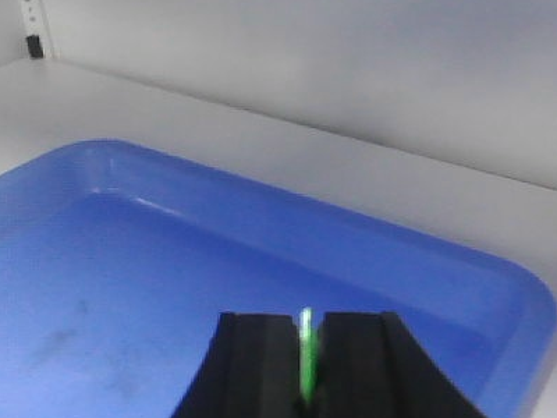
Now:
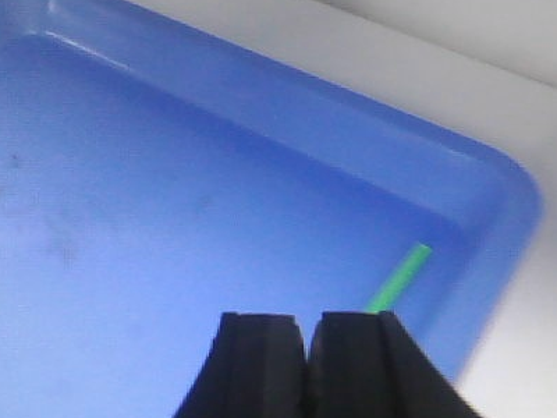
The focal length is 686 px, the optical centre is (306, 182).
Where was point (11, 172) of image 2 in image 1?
[79, 317]
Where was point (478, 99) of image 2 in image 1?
[501, 215]
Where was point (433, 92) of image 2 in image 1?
[459, 212]
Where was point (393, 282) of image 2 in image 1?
hidden
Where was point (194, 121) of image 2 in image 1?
[238, 258]
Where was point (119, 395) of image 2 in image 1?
out of view
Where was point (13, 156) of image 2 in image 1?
[80, 303]
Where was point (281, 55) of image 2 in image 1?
[316, 190]
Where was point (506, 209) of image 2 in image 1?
[525, 317]
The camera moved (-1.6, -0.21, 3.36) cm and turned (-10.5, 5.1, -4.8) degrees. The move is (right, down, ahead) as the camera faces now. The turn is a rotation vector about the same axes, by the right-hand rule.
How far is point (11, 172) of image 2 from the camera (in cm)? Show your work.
In image 1: (79, 317)
Lens distortion: small
With the camera's turn undone = (79, 317) rotated by (10.5, -5.1, 4.8) degrees = (8, 170)
Disparity in x = 8 − 11 = -3 px, too small to triangulate
Depth by eye ≈ 30.8 cm
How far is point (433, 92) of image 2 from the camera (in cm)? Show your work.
In image 1: (459, 212)
Lens distortion: small
With the camera's turn undone = (459, 212) rotated by (10.5, -5.1, 4.8) degrees = (399, 96)
Disparity in x = 399 − 433 = -34 px
Pixels from centre = 399 − 306 = 93 px
Depth = (focal length × move right − pixels from centre × move ahead) / disparity = (686 × (-1.6) − 93 × 3.36) / (-34) = (-1097.6 − 312.48) / (-34) = -1410.08 / (-34) = 41.5 cm
